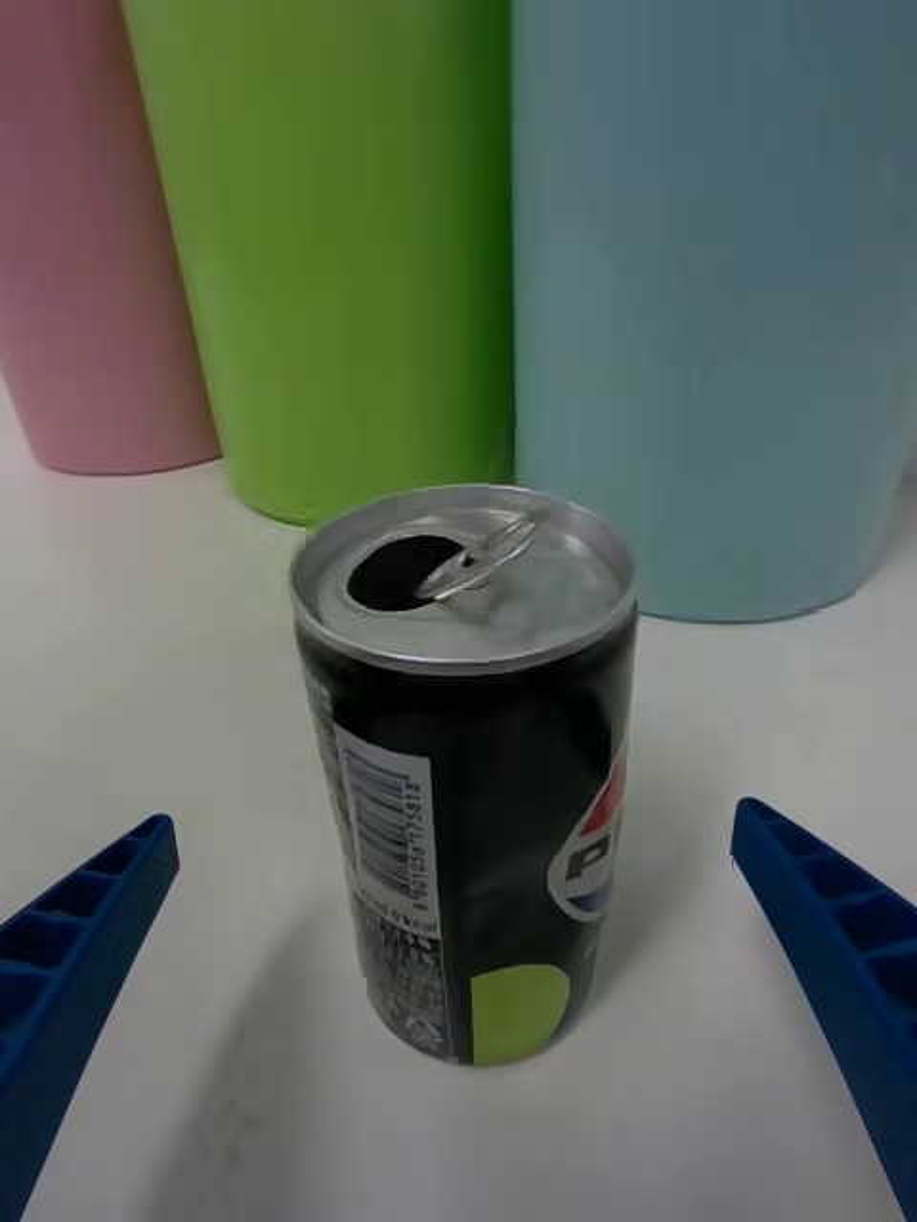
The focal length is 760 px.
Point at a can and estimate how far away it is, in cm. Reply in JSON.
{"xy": [469, 697], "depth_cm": 9.7}
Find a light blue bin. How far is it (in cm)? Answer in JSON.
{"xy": [717, 264], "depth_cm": 20.7}
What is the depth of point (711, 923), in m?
0.17
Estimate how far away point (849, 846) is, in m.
0.19
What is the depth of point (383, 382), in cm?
30.5
